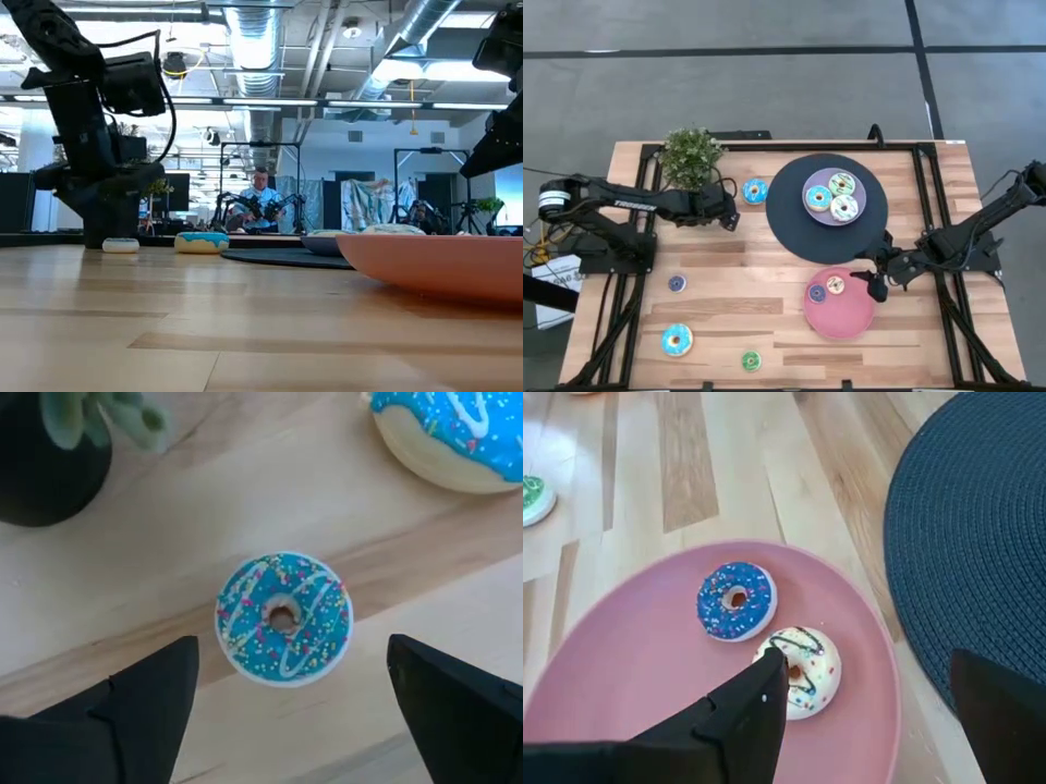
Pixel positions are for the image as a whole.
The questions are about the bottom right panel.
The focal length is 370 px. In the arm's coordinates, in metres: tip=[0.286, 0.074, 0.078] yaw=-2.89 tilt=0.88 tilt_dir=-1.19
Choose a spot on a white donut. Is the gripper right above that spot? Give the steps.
White donut: pixel (800, 671)
Where the gripper would land: (882, 718)
Offset right in the picture ≈ -0.040 m
Offset up in the picture ≈ 0.024 m
Picture right, in the arm's axes = (cos(yaw), sin(yaw)) = (cos(-2.89), sin(-2.89)) = (-0.969, -0.249)
Picture up, in the arm's axes = (-sin(yaw), cos(yaw)) = (0.249, -0.969)
Move = offset right * picture right + offset up * picture up = -0.040 * (-0.969, -0.249) + 0.024 * (0.249, -0.969) = (0.045, -0.013) m
Goal = tip + move = (0.286, 0.074) + (0.045, -0.013) = (0.331, 0.061) m
Distance to move = sqrt(0.045^2 + (-0.013)^2) = 0.047 m
Lined up (within 0.02 m)? 0.047 >= 0.02, so no
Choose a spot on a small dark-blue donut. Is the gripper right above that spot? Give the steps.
Small dark-blue donut: pixel (735, 601)
Where the gripper would land: (882, 718)
Offset right in the picture ≈ -0.080 m
Offset up in the picture ≈ 0.067 m
Picture right, in the arm's axes = (cos(yaw), sin(yaw)) = (cos(-2.89), sin(-2.89)) = (-0.969, -0.249)
Picture up, in the arm's axes = (-sin(yaw), cos(yaw)) = (0.249, -0.969)
Move = offset right * picture right + offset up * picture up = -0.080 * (-0.969, -0.249) + 0.067 * (0.249, -0.969) = (0.094, -0.045) m
Goal = tip + move = (0.286, 0.074) + (0.094, -0.045) = (0.380, 0.029) m
Distance to move = sqrt(0.094^2 + (-0.045)^2) = 0.104 m
Lined up (within 0.02 m)? 0.104 >= 0.02, so no
